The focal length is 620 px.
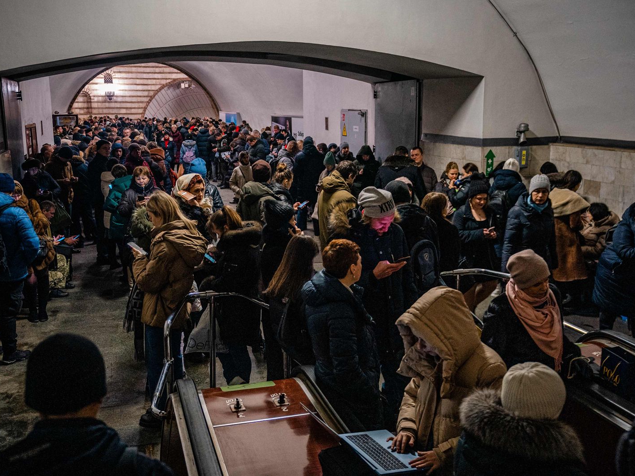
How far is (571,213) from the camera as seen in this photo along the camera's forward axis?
6965mm

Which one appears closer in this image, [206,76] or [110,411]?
[110,411]

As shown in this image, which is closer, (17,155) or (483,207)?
(483,207)

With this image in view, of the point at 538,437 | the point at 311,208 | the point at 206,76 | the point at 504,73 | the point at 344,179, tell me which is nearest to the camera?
the point at 538,437

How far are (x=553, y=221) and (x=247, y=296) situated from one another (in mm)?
3375

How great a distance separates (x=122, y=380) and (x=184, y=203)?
1.91m

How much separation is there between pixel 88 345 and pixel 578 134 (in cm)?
923

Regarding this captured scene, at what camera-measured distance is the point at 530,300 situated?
3.32 meters

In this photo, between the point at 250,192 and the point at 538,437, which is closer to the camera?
the point at 538,437

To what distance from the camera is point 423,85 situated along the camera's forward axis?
37.4 feet

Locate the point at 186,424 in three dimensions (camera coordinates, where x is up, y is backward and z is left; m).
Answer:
(-0.99, -3.33, 0.70)

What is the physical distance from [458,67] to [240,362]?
6339 mm

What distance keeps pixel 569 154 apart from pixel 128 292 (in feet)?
22.6

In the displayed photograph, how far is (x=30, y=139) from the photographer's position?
41.9 ft

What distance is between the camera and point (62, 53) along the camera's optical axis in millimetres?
8223

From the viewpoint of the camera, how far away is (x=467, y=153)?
10.1 metres

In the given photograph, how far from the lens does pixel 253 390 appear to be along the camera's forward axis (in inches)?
156

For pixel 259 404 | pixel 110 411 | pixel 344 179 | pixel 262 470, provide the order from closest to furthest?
pixel 262 470, pixel 259 404, pixel 110 411, pixel 344 179

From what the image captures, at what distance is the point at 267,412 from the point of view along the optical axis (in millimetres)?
3639

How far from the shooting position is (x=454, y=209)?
7.98 m

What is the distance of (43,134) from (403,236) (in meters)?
13.5

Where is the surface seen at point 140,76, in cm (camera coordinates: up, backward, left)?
(1020, -3953, 1119)

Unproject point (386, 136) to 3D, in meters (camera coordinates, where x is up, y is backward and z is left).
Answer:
(2.13, -13.02, -1.44)
